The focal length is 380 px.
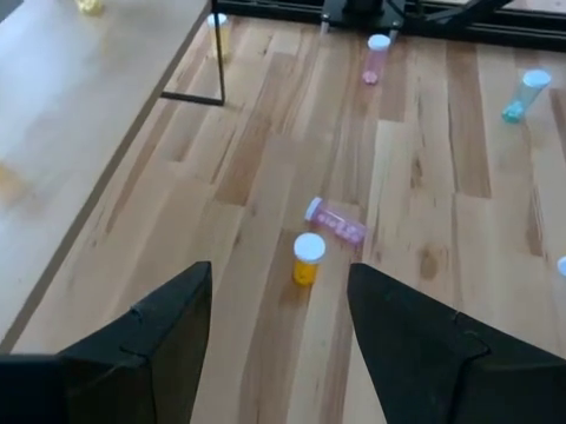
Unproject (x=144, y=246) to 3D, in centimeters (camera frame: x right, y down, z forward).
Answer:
(-14.9, 3.7, 39.9)

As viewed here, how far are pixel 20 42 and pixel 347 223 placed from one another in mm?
373

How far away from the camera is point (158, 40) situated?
0.357 m

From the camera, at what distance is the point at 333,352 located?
347 mm

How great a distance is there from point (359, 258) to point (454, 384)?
13.47 inches

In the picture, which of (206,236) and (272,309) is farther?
(206,236)

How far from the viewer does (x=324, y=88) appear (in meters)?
0.554

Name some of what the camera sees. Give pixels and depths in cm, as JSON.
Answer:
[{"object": "pink bottle", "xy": [336, 222], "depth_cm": 41.2}, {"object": "orange-yellow bottle", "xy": [308, 258], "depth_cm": 33.1}]

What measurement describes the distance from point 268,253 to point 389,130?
24.1 centimetres

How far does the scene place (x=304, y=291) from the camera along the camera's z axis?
0.379 m

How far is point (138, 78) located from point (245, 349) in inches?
10.26

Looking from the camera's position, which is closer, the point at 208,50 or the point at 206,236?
the point at 206,236

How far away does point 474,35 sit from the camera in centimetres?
62.0

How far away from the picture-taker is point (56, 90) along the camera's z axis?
0.315 m

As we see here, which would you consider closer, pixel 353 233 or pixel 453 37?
pixel 353 233

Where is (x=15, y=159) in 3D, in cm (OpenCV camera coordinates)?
(-20.1, -4.0, 27.1)

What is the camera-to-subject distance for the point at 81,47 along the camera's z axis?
0.350 metres

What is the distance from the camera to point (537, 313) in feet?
1.236
